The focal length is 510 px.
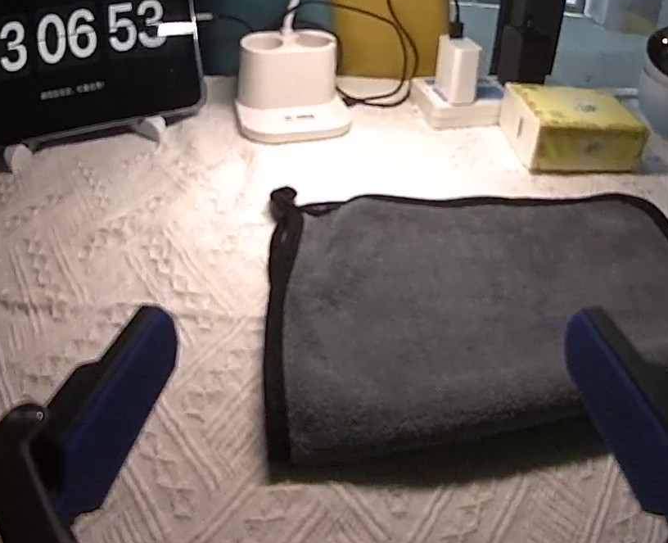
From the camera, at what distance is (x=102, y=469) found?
0.269ft

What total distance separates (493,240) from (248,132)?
0.23 m

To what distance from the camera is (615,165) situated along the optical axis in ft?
1.33

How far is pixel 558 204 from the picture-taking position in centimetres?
36.7

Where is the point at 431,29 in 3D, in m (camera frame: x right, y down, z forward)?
(0.098, -0.242, 0.459)

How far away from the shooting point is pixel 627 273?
0.979 ft

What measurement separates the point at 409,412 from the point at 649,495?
149 mm

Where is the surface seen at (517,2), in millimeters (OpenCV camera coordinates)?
(246, -351, 568)

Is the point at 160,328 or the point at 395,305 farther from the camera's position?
the point at 395,305

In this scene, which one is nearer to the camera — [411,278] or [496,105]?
[411,278]

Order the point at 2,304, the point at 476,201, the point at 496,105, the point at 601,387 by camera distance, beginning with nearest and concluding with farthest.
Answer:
the point at 601,387 < the point at 2,304 < the point at 476,201 < the point at 496,105

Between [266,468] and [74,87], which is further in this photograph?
[74,87]

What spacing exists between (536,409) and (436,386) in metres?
0.05

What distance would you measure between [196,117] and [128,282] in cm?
21.6

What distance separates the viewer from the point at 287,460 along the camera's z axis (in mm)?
218

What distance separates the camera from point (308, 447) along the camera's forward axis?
0.21 metres

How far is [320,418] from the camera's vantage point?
21.7cm

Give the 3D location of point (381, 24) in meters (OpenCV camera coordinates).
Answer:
(0.046, -0.248, 0.464)

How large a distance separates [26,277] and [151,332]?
241mm

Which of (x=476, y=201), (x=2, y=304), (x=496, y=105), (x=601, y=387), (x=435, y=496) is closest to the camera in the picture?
(x=601, y=387)

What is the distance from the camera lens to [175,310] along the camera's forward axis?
0.921ft

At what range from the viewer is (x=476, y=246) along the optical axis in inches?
12.71

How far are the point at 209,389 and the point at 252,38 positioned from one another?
0.33 m
